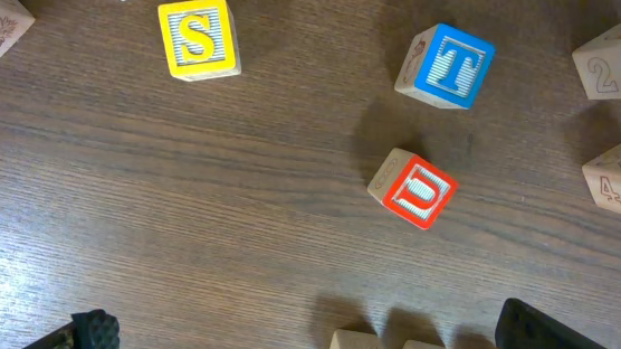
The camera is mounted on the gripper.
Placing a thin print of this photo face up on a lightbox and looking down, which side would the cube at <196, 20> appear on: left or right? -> left
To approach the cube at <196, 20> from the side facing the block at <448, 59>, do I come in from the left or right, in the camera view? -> right
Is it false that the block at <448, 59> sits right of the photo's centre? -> no
